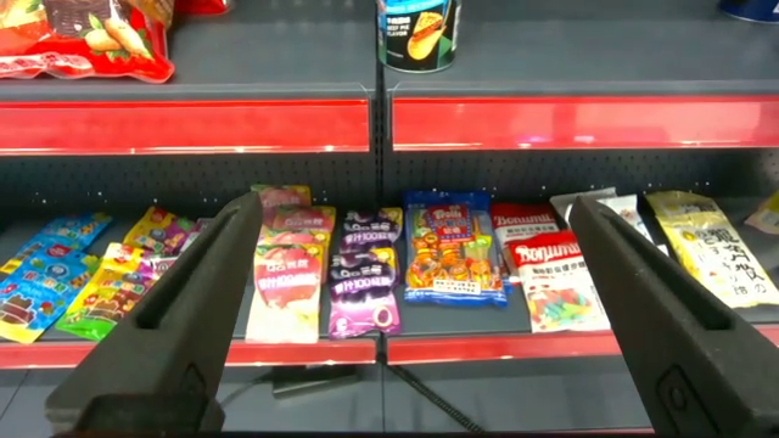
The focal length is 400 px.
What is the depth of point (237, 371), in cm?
91.8
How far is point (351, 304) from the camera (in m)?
0.623
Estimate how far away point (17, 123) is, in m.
0.309
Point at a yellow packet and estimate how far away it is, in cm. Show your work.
Position in the image: (715, 256)
Opposite edges: (669, 191), (751, 306)
Size in the image = √((751 - 669)² + (306 - 191)²) = 141 px
Real size ≈ 24.9 cm
Depth = focal length · real size / size in the image = 400 · 24.9 / 141 = 70.6 cm
